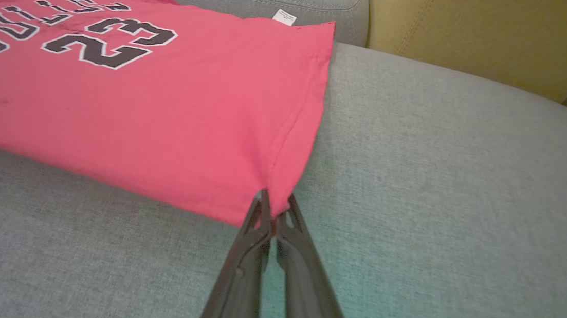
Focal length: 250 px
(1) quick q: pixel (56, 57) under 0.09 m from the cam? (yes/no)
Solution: No.
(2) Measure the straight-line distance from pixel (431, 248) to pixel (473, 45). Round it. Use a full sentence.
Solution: The straight-line distance between pixel (431, 248) and pixel (473, 45) is 31 cm.
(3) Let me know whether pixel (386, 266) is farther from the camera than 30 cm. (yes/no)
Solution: No.
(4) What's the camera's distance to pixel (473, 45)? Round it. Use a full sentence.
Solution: Seen from the camera, pixel (473, 45) lies at a depth of 34 cm.
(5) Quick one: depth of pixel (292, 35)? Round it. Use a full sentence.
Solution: The range from the camera to pixel (292, 35) is 25 cm.
